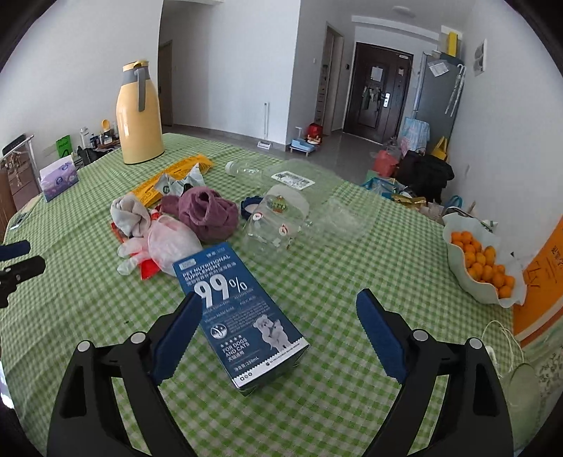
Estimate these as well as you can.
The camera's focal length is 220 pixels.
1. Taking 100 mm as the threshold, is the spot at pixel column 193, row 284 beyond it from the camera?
yes
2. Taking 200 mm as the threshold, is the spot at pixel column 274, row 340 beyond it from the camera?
no
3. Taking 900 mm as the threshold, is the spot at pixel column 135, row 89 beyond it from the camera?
no
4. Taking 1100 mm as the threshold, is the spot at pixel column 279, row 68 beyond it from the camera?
yes
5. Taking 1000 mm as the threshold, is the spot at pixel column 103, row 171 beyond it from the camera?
no
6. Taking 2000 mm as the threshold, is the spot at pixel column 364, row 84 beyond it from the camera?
yes
